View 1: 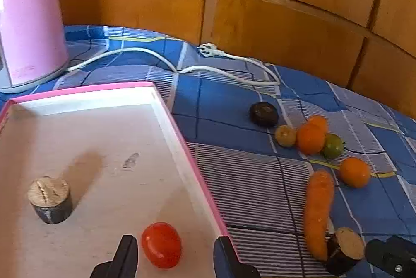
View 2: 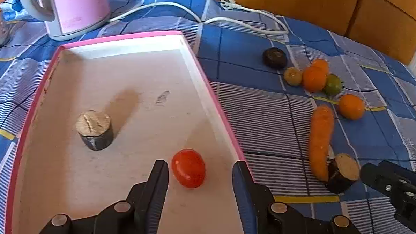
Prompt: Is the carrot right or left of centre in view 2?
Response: right

